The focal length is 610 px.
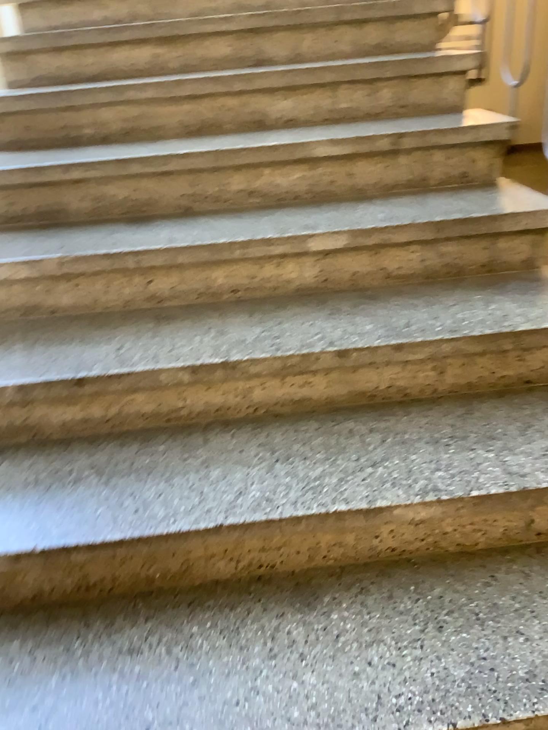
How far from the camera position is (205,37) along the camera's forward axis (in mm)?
2131

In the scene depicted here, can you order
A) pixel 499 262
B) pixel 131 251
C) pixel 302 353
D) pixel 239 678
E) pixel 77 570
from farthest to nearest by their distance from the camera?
1. pixel 499 262
2. pixel 131 251
3. pixel 302 353
4. pixel 77 570
5. pixel 239 678

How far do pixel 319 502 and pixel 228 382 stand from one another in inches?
14.1

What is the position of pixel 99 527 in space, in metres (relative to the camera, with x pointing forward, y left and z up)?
(1.08, 0.31, -0.30)

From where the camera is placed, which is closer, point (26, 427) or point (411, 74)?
point (26, 427)

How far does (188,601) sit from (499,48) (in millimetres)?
1614

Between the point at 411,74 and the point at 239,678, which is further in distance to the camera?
the point at 411,74

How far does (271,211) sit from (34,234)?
648mm

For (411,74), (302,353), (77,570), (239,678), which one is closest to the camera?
(239,678)

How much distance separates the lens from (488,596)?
1.08 meters

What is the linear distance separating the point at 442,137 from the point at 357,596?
1.24 meters

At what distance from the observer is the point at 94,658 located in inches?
40.4

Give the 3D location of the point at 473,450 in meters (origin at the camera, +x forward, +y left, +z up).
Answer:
(1.19, -0.39, -0.18)

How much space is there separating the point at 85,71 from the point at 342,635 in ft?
6.46

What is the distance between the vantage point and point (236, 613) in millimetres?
1090

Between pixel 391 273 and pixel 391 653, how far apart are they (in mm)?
904

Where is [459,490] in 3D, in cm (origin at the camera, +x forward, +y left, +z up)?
(110, -34, -24)

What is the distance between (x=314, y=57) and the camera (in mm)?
2094

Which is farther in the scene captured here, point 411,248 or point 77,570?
point 411,248

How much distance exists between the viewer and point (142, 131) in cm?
191

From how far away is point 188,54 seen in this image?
2.12 m

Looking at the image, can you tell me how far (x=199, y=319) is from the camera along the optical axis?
4.80 feet

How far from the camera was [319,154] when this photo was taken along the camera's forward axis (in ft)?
5.58
